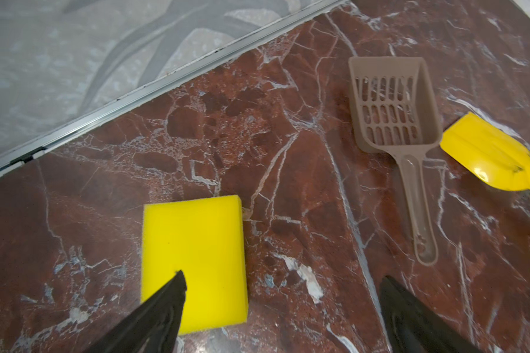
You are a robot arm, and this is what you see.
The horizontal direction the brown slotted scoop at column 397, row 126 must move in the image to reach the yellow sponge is left.
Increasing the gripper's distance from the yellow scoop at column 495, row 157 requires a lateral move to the left.
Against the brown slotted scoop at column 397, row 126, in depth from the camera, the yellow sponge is closer.
